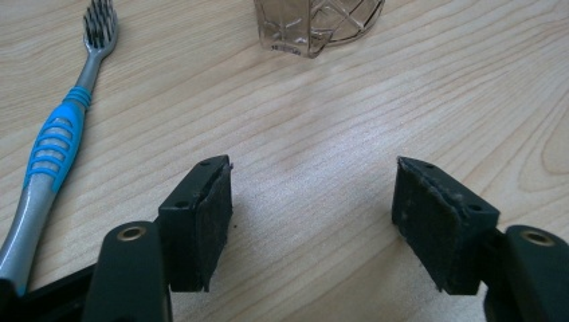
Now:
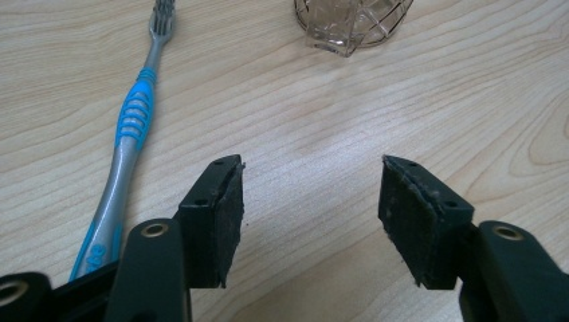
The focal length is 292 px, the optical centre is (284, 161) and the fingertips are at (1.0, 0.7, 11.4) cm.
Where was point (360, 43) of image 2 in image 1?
[329, 40]
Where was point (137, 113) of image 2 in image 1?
[55, 144]
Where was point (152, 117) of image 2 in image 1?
[78, 146]
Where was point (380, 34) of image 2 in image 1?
[354, 28]
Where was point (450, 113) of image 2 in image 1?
[441, 116]
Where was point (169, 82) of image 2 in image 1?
[106, 102]
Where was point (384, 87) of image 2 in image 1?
[361, 91]
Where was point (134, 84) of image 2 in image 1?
[56, 109]
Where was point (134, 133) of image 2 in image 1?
[50, 169]
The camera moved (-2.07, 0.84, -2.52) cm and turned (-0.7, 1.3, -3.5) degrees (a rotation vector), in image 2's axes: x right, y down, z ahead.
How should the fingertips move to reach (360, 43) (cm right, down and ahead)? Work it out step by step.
In image 1: (329, 40)
Lens distortion: small
Without the rotation = (329, 40) rotated by (0.7, -1.3, 3.5) degrees = (330, 39)
Disparity in x = 330 - 360 = -30 px
Pixels from centre = 330 - 284 = 46 px
Depth = (focal length · move right - pixels from centre · move ahead) / disparity = (292 · (-2.07) - 46 · (-2.52)) / (-30) = (-604.44 - (-115.92)) / (-30) = -488.52 / (-30) = 16.3 cm
Right of the camera = (x - centre x) · depth / focal length = (360 - 284) · 16.3 / 292 = 4.2 cm
Down from the camera = (y - centre y) · depth / focal length = (43 - 161) · 16.3 / 292 = -6.6 cm
From the fingertips = (right, down, depth) - fingertips = (4.2, -6.6, 16.3) - (1.0, 0.7, 11.4) = (3.2, -7.3, 4.9) cm
Between the fingers? no
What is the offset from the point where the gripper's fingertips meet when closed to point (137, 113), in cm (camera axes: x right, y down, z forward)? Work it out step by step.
In image 1: (55, 144)
Lens distortion: small
Without the rotation = (55, 144) rotated by (0.7, -1.3, 3.5) degrees = (45, 126)
Disparity in x = 45 - 137 = -92 px
Pixels from centre = 45 - 284 = -239 px
Depth = (focal length · move right - pixels from centre · move ahead) / disparity = (292 · (-2.07) - (-239) · (-2.52)) / (-92) = (-604.44 - 602.28) / (-92) = -1206.72 / (-92) = 13.1 cm
Right of the camera = (x - centre x) · depth / focal length = (137 - 284) · 13.1 / 292 = -6.6 cm
Down from the camera = (y - centre y) · depth / focal length = (113 - 161) · 13.1 / 292 = -2.2 cm
From the fingertips = (right, down, depth) - fingertips = (-6.6, -2.2, 13.1) - (1.0, 0.7, 11.4) = (-7.6, -2.9, 1.7) cm
Between the fingers? no
